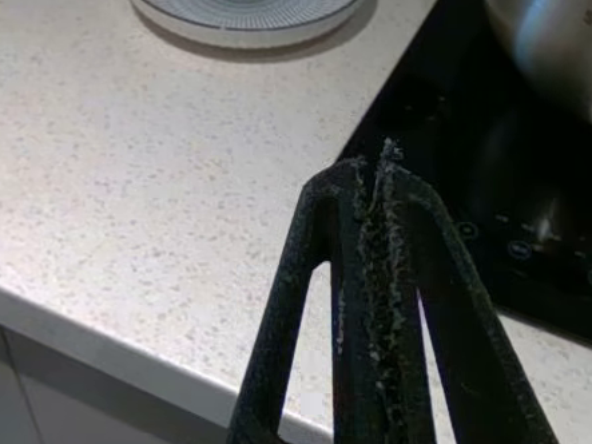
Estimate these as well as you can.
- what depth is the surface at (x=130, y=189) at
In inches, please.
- The depth is 19.7 inches.
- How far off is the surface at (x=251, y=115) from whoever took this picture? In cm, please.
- 54.7 centimetres, roughly.
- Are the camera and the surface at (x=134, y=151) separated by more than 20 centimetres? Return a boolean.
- True
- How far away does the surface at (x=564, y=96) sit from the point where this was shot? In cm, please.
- About 51.6 centimetres.
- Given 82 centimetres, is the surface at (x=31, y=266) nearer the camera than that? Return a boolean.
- True
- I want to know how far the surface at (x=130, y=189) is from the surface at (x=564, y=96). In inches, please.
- Roughly 10.3 inches.
